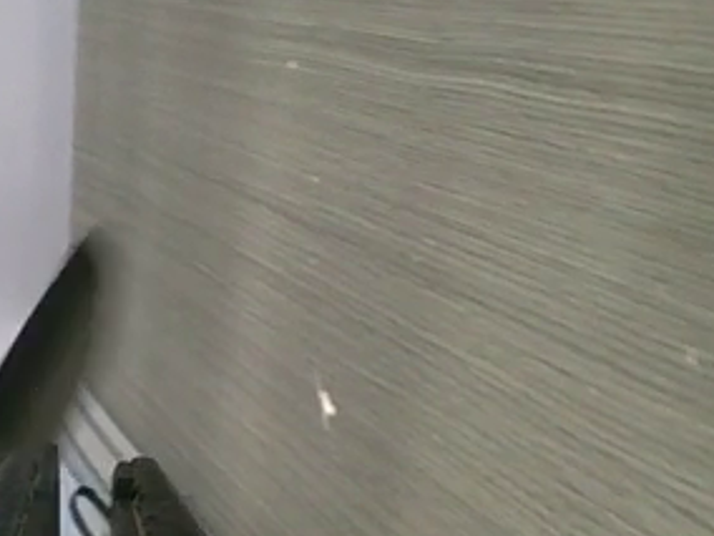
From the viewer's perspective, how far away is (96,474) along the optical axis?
63.9 cm

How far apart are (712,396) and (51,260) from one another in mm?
559

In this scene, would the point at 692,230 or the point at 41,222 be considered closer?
the point at 692,230

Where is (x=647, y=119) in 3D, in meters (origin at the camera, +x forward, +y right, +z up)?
(0.277, 0.064, 0.034)

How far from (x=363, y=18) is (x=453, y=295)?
10.1 centimetres

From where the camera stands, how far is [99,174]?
0.616m

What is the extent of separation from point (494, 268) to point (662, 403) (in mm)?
67

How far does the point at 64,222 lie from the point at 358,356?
40.8 cm

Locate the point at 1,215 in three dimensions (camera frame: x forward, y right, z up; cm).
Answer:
(71.2, -24.1, 3.7)

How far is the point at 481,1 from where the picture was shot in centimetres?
32.5

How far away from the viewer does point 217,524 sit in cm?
49.6

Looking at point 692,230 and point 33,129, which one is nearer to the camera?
point 692,230

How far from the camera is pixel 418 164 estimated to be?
35.4 centimetres

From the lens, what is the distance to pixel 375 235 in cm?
37.5

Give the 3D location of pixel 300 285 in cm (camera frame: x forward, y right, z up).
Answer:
(42.2, -2.3, -0.7)

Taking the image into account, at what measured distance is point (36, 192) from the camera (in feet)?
2.361

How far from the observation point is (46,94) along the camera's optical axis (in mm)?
704

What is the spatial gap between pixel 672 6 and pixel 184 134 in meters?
0.281

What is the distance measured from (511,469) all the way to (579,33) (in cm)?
11.8

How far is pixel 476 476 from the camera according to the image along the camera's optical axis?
33.5 centimetres
